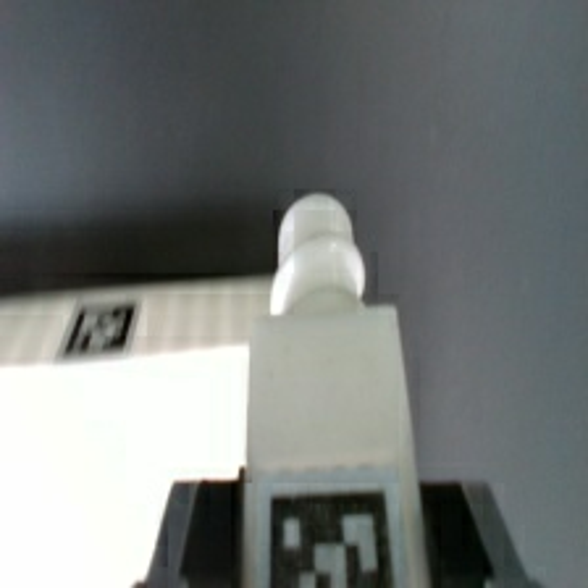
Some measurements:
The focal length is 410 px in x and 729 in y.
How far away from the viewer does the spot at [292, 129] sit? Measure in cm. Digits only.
15.7

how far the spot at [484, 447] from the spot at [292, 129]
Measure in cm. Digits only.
13.5

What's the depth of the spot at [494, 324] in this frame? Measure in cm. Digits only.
19.2

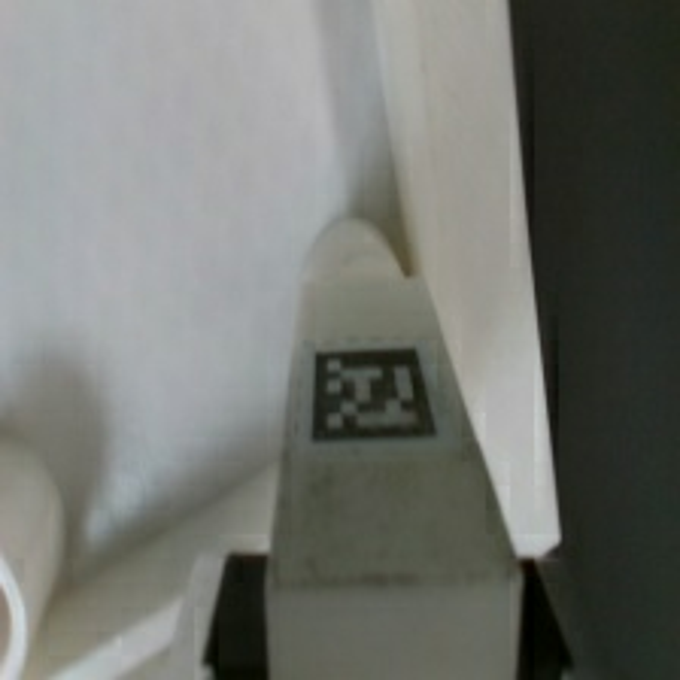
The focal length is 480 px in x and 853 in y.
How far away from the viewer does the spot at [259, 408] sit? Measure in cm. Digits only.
15.5

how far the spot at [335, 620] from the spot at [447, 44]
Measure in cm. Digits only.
8.1

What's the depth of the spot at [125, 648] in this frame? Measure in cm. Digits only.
13.8

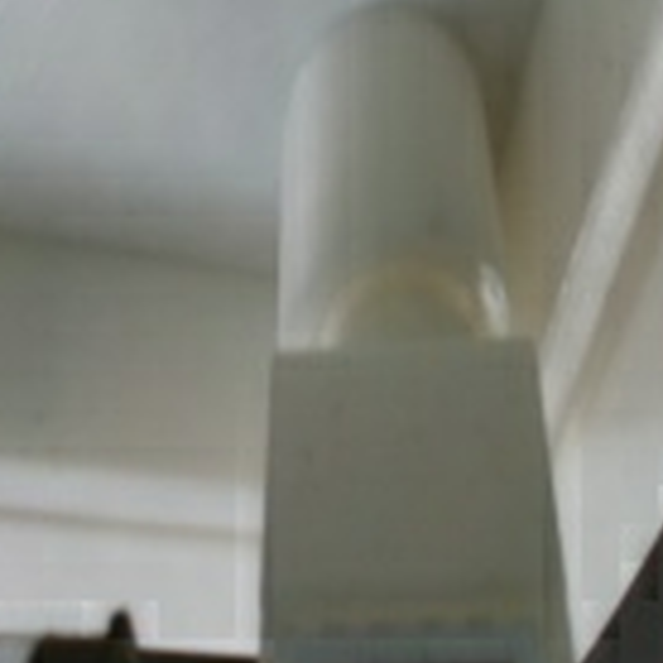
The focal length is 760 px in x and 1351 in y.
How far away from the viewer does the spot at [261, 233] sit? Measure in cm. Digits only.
13.3

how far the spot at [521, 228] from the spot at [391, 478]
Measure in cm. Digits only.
4.5

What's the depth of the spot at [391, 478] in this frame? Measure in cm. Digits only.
8.3

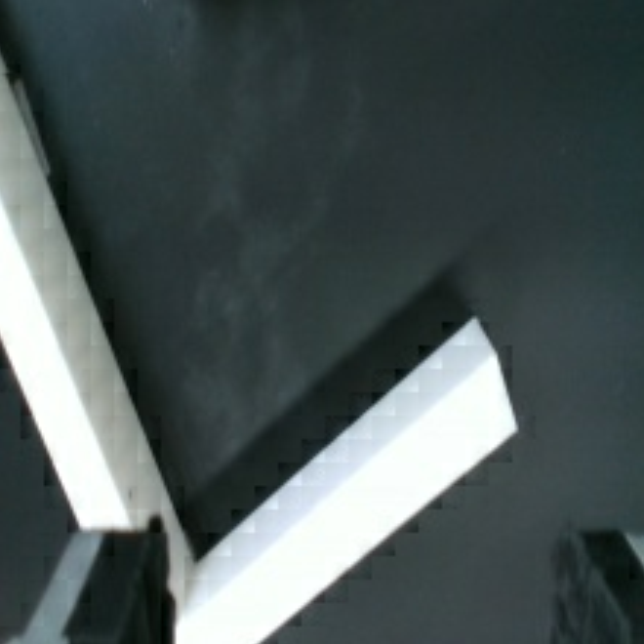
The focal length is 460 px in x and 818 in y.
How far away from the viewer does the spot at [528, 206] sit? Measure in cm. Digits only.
19.8

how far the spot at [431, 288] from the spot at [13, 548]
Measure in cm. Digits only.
21.6

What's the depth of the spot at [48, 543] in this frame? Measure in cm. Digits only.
23.1

